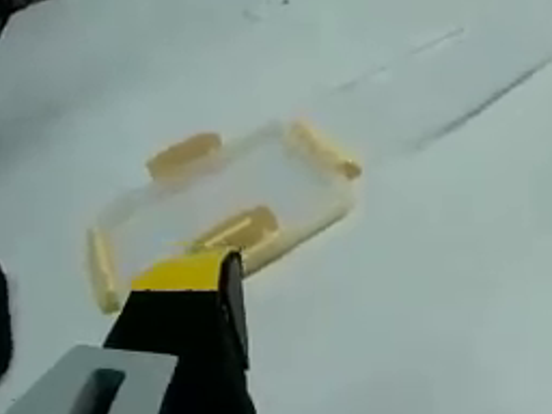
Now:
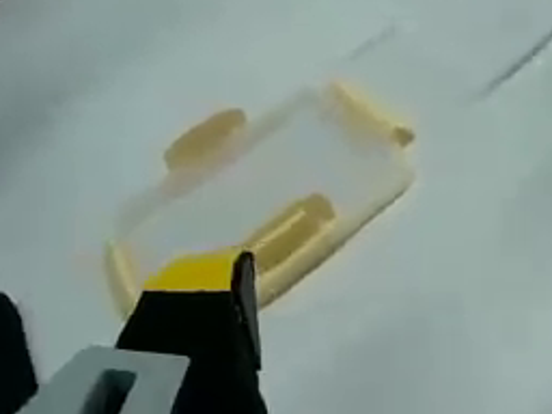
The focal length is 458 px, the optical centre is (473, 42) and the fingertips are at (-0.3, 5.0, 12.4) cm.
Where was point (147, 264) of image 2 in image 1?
[122, 252]
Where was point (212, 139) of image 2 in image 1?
[190, 156]
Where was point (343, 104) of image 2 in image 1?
[304, 139]
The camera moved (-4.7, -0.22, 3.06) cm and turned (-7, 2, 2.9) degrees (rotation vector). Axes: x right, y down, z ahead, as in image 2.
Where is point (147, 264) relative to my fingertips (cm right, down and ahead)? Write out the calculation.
In image 1: (122, 252)
Lens distortion: too large to triangulate
Estimated depth ≈ 18.9 cm
Right of the camera ≈ -18.7 cm
Down from the camera ≈ 12.8 cm
From the fingertips = (right, down, depth) - fingertips = (-18.7, 12.8, 18.9) - (-0.3, 5.0, 12.4) = (-18.4, 7.8, 6.5) cm
Between the fingers? no
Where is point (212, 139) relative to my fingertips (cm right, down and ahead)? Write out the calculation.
In image 1: (190, 156)
Lens distortion: too large to triangulate
Estimated depth ≈ 24.1 cm
Right of the camera ≈ -15.9 cm
Down from the camera ≈ 5.9 cm
From the fingertips = (right, down, depth) - fingertips = (-15.9, 5.9, 24.1) - (-0.3, 5.0, 12.4) = (-15.6, 0.9, 11.7) cm
Between the fingers? no
